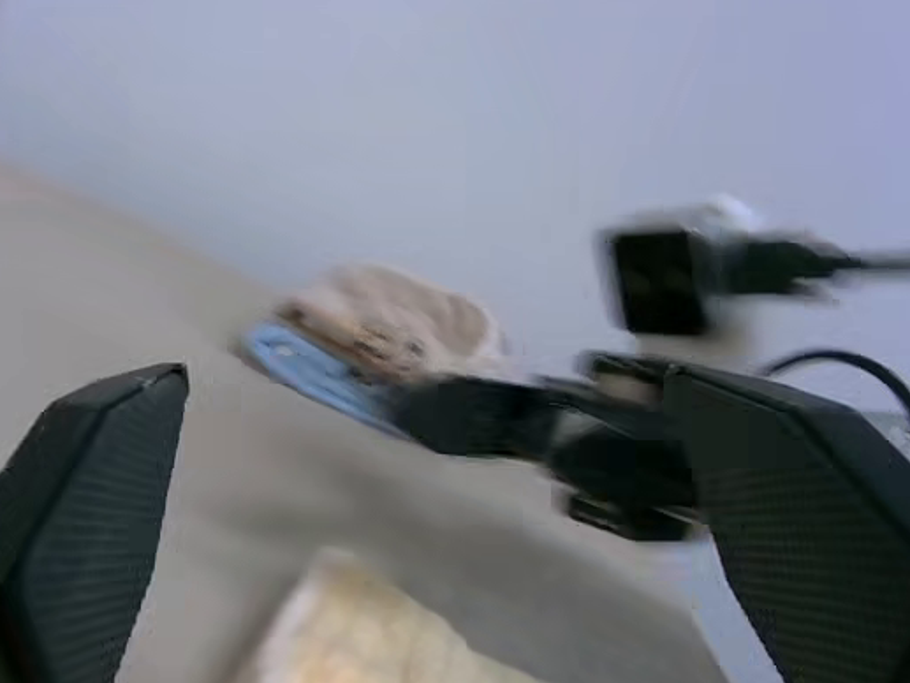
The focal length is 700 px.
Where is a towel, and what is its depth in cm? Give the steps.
Location: (289, 358)
Opposite edges: (315, 400), (338, 361)
Span in pixels = sqrt((338 - 315)^2 + (400 - 361)^2) = 45 px
True span ≈ 3.0 cm
Depth = focal length * true span / span in pixels = 700 * 3.0 / 45 = 46.7 cm
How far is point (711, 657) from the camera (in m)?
0.372
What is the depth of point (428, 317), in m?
0.477
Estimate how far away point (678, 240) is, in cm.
23.6
